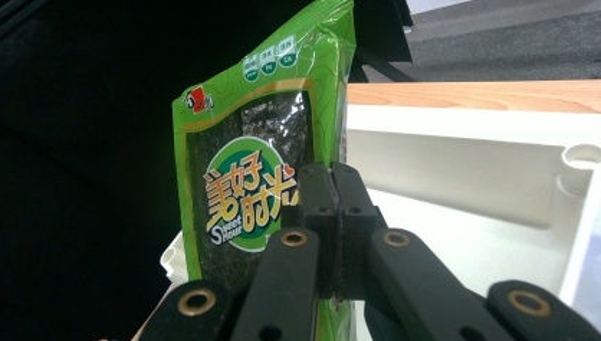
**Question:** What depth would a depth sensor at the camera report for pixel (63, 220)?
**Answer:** 89.6 cm from the camera.

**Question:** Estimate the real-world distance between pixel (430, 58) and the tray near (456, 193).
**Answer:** I'd say 142.6 cm.

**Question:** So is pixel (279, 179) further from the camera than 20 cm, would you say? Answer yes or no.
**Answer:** No.

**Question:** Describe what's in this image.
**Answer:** A black robot gripper is in front of a green snack packet with Chinese lettering, with a white tray behind it and a dark area on the left.

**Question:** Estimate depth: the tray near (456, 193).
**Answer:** 25.2 cm.

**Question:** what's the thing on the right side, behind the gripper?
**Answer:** It's a white tray or bin.

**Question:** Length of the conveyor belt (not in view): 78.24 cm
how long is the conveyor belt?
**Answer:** The conveyor belt is 78.24 cm long.

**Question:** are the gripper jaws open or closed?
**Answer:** closed, or nearly so

